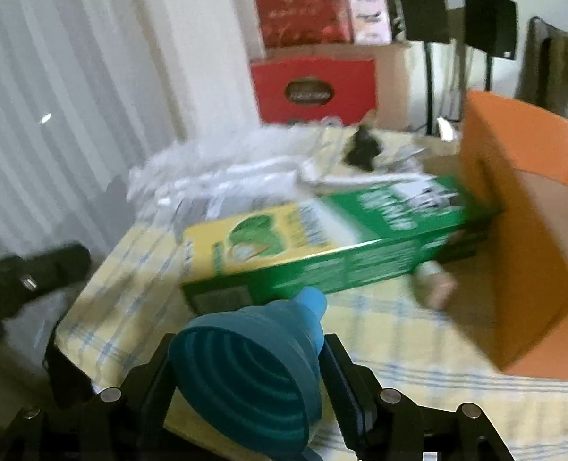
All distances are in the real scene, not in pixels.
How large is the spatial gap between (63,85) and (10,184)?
16.9 cm

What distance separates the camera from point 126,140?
1.387ft

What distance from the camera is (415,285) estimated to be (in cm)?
19.5

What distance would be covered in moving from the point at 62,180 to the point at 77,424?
0.455 m

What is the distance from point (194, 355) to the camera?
3.68 inches

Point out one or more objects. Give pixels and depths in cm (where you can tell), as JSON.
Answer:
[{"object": "open orange cardboard box", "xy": [541, 242]}, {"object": "teal collapsible funnel", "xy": [258, 374], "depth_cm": 10.1}, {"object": "checked tablecloth", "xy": [399, 351], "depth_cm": 16.0}]

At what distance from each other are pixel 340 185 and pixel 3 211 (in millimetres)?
466

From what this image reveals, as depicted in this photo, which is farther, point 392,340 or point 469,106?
point 469,106

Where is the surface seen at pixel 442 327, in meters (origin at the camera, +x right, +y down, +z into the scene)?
(0.109, 0.061, 0.167)

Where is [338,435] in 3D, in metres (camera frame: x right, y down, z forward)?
(0.033, 0.109, 0.127)

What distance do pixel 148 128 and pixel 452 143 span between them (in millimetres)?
465

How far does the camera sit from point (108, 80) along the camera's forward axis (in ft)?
1.126

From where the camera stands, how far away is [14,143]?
10.79 inches

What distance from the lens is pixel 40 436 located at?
38 millimetres

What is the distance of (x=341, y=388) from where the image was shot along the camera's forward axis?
0.262 feet

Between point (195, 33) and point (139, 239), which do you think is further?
point (195, 33)

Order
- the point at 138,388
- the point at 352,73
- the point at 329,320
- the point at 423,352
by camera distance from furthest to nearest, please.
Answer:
the point at 352,73
the point at 329,320
the point at 423,352
the point at 138,388

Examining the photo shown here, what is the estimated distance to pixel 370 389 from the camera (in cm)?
7.5
